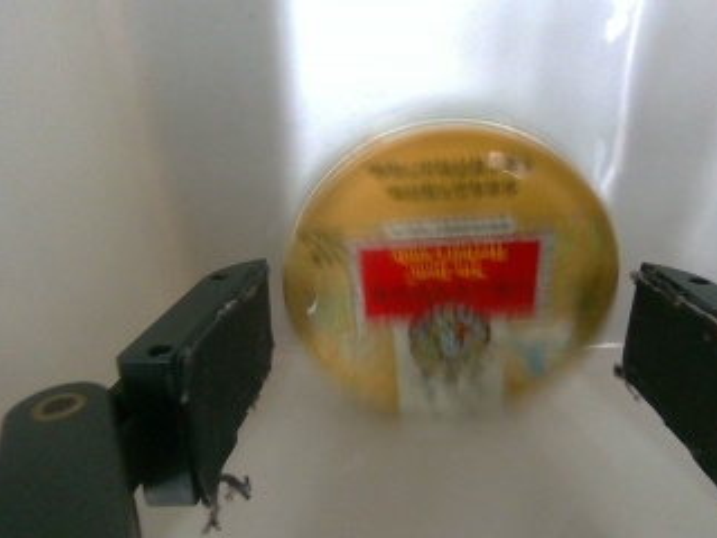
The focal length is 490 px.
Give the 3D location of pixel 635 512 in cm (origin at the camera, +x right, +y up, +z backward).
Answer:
(10.5, -9.2, -17.5)

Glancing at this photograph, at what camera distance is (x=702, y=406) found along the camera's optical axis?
0.074 m

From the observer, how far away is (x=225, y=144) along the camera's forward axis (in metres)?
0.120

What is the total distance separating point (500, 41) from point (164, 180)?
0.086 metres

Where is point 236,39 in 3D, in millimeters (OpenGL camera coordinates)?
(-26, 50, -108)

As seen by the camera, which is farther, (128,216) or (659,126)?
(128,216)

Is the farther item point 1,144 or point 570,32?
point 1,144

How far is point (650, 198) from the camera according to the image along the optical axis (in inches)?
4.63

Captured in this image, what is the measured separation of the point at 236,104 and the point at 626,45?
88 mm

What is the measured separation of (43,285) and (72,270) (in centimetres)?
1.1

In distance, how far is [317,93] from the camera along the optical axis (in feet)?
0.367

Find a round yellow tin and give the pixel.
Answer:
(447, 211)

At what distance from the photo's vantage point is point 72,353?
0.154 meters

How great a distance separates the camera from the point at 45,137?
122mm

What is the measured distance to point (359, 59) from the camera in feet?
0.354

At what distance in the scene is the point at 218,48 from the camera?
0.358 ft

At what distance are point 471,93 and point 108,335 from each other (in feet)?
0.403
